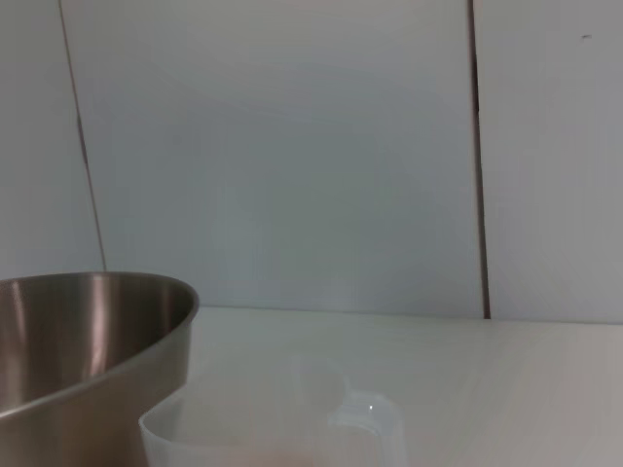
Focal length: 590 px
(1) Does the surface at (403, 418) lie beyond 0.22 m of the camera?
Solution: Yes.
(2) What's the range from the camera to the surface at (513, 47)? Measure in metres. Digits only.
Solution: 0.416
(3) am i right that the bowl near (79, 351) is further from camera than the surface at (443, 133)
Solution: No.
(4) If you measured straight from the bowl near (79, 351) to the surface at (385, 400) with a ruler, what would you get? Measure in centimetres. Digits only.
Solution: 18.7
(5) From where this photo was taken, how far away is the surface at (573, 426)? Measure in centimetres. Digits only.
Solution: 32.2
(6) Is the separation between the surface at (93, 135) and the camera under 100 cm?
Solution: Yes.
